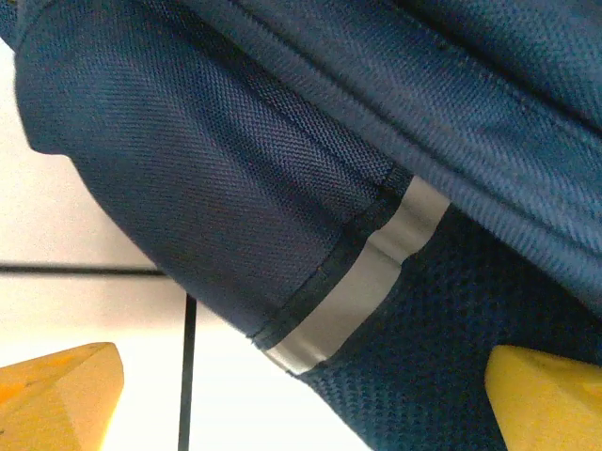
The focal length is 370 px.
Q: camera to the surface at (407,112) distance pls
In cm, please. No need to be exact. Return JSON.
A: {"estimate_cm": 8}
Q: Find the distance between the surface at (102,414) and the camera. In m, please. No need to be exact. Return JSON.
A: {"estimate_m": 0.09}
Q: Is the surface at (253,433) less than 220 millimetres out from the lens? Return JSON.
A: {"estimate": true}
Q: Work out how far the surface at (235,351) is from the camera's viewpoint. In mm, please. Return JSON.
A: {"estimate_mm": 139}
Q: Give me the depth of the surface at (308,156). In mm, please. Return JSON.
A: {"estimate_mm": 94}
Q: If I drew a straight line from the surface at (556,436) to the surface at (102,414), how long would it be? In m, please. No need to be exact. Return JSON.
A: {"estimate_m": 0.10}
